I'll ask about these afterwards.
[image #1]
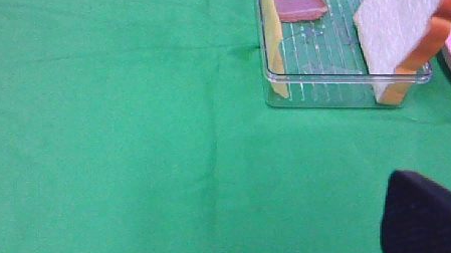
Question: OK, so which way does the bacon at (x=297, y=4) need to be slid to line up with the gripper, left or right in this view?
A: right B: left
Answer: B: left

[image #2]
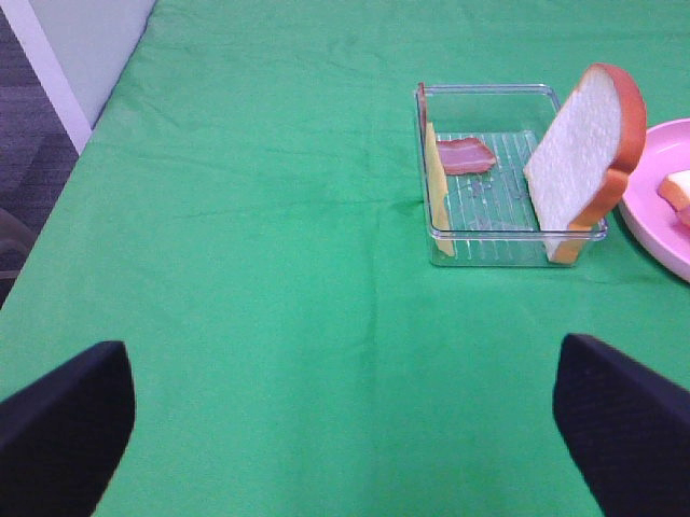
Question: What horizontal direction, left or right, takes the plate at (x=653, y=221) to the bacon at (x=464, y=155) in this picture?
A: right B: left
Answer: B: left

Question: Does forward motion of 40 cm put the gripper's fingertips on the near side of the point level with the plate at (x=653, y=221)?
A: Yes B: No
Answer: B: No

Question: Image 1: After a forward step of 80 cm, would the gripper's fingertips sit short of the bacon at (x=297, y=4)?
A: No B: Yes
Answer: A: No

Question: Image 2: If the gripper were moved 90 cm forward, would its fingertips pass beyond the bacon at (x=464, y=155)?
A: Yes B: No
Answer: A: Yes

